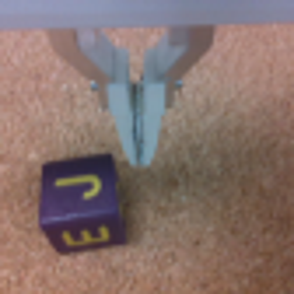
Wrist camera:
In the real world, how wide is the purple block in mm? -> About 36 mm.
